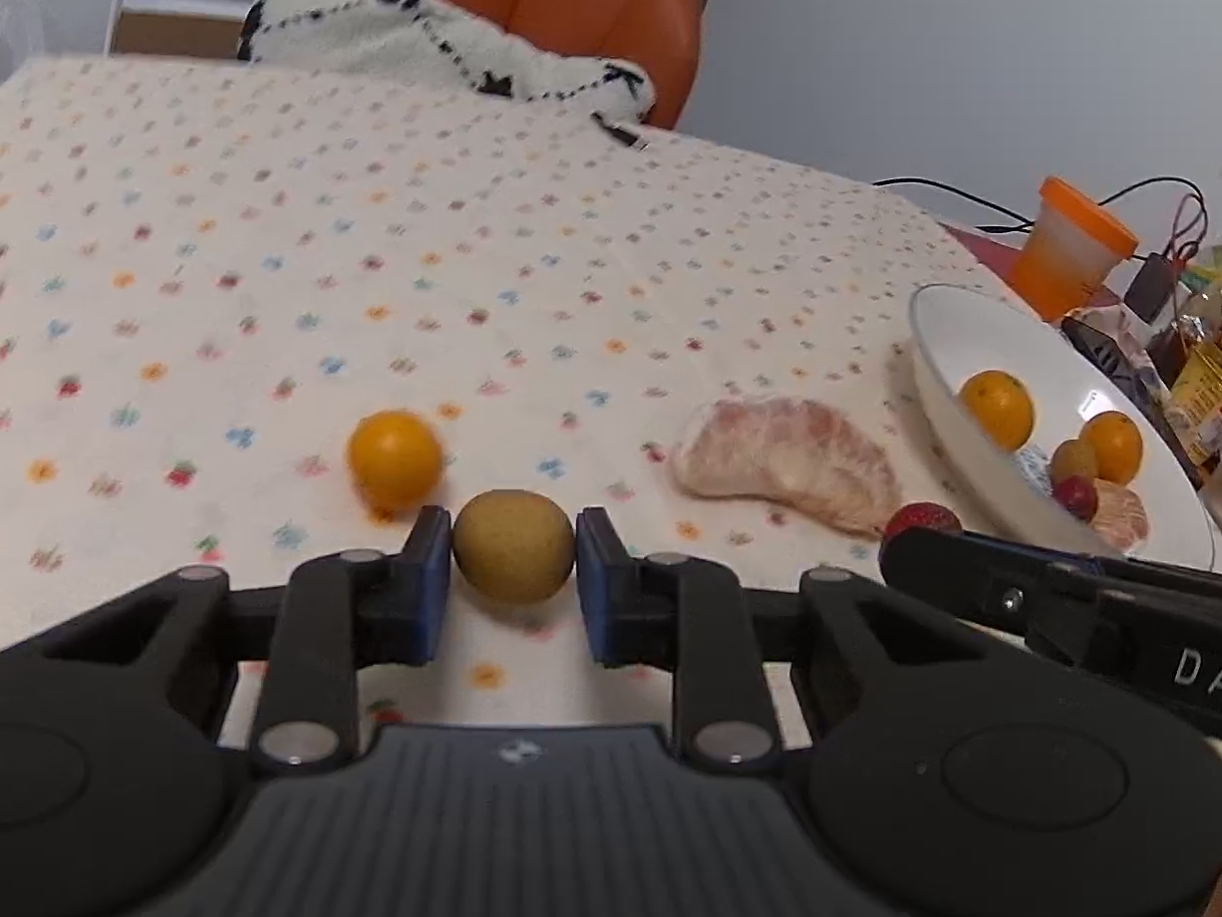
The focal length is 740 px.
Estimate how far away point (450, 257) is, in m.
0.29
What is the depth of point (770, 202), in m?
0.48
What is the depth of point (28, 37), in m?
1.10
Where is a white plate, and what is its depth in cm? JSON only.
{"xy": [964, 334], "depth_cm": 34.1}
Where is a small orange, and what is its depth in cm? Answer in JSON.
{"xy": [394, 456], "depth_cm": 17.6}
